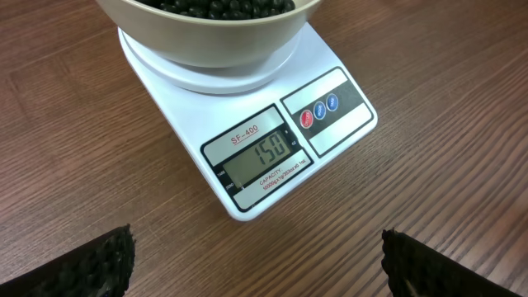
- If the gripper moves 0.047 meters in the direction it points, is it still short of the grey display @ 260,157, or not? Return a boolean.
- true
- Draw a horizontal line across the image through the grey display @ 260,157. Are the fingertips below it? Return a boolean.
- true
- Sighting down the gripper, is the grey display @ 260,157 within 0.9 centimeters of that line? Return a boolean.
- false
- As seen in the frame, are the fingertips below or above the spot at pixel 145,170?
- below
